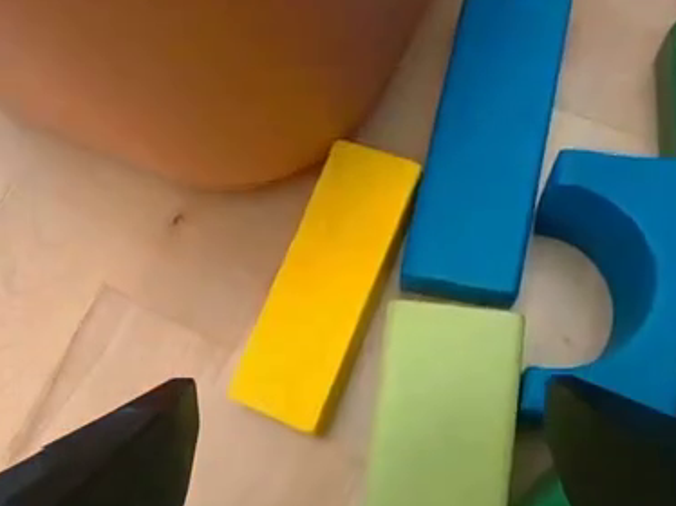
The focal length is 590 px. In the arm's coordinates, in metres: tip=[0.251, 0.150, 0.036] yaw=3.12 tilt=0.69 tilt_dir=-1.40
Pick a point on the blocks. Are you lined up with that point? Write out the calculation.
Blocks: at (322, 282)
Spot straight below the gripper: (377, 424)
Gap right in the picture: about -0.014 m
Gap up in the picture: about 0.038 m
Picture right, in the arm's axes = (cos(yaw), sin(yaw)) = (cos(3.12), sin(3.12)) = (-1.000, 0.022)
Picture up, in the arm's axes = (-sin(yaw), cos(yaw)) = (-0.022, -1.000)
Move = gap right * picture right + gap up * picture up = -0.014 * (-1.000, 0.022) + 0.038 * (-0.022, -1.000) = (0.013, -0.038) m
Target = tip + move = (0.251, 0.150) + (0.013, -0.038) = (0.264, 0.112) m
Distance to move = sqrt(0.013^2 + (-0.038)^2) = 0.040 m
Lined up (within 0.02 m)? 0.040 >= 0.02, so no
